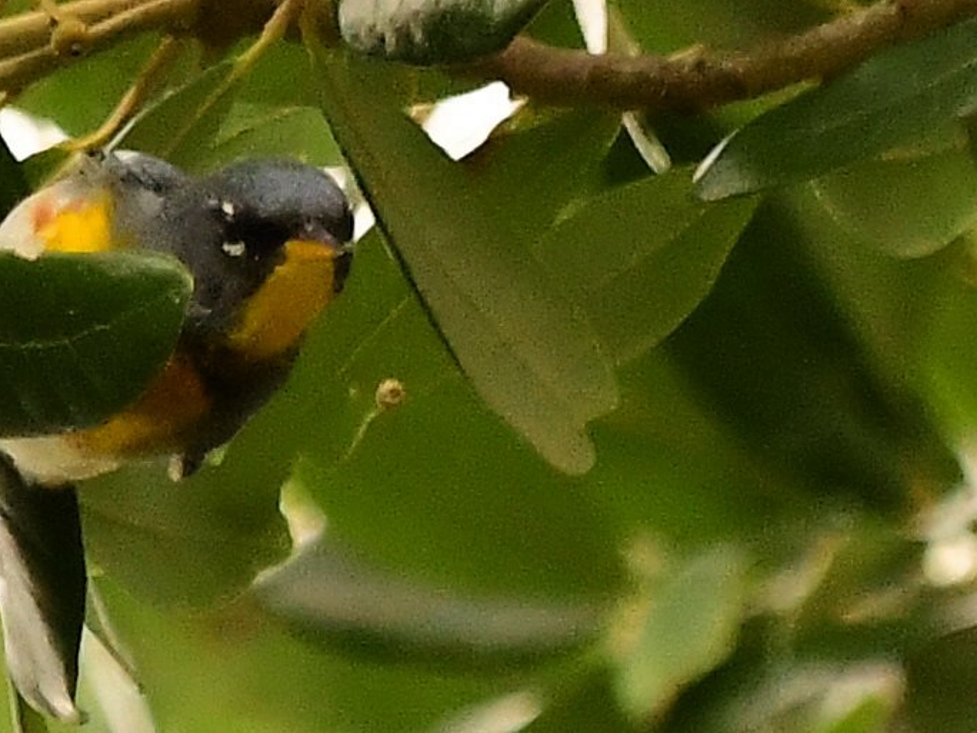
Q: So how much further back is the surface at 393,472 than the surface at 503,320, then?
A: ~15.7 cm.
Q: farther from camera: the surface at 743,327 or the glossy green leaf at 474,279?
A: The surface at 743,327.
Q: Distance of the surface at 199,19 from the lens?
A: ~37.1 cm.
